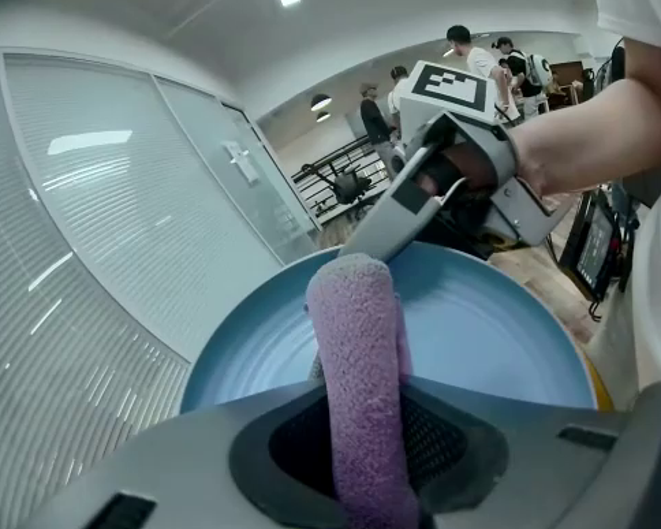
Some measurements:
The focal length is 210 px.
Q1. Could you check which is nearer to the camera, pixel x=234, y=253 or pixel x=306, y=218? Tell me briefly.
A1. Between pixel x=306, y=218 and pixel x=234, y=253, the nearer to the camera turns out to be pixel x=234, y=253.

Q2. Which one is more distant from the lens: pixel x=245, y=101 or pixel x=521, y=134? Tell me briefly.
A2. Measured from the camera, the farther of pixel x=245, y=101 and pixel x=521, y=134 is pixel x=245, y=101.

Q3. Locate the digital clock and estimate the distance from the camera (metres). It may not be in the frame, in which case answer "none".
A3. none

